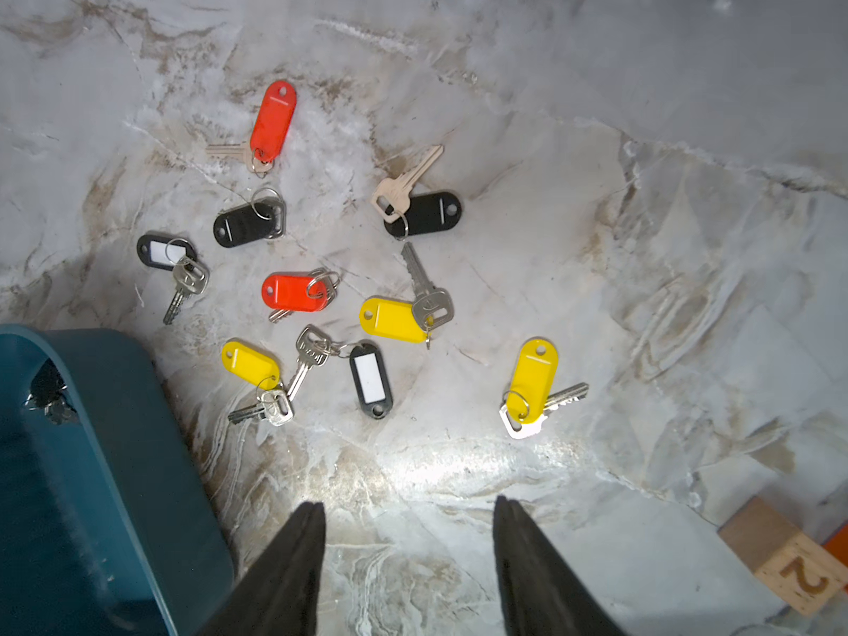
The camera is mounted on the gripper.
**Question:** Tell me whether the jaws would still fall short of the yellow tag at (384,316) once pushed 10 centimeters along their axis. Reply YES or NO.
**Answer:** YES

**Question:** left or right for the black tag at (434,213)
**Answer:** Right

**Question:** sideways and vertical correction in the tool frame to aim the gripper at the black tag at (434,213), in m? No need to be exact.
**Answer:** Right 0.01 meters, up 0.04 meters

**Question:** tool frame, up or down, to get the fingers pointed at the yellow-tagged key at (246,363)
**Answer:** Down

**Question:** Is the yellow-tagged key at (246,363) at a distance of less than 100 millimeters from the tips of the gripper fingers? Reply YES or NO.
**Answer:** NO

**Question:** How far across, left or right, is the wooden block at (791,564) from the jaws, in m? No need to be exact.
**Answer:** Right 0.18 meters

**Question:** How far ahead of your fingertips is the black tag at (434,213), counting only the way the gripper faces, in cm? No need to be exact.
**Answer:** 16 centimeters

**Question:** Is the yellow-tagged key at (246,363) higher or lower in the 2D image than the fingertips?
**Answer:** Higher

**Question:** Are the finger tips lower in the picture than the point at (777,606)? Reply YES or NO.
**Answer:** NO

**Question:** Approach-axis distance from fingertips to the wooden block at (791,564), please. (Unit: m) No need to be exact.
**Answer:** 0.04 meters

